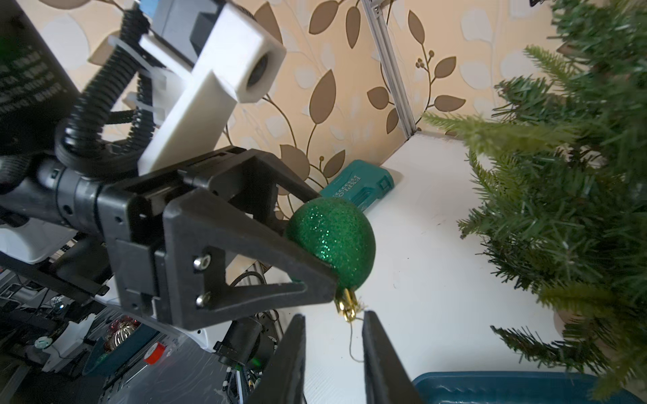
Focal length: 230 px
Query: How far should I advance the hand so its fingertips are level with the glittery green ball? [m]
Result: 0.050
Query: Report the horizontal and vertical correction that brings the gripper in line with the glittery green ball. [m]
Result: 0.000 left / 0.015 up
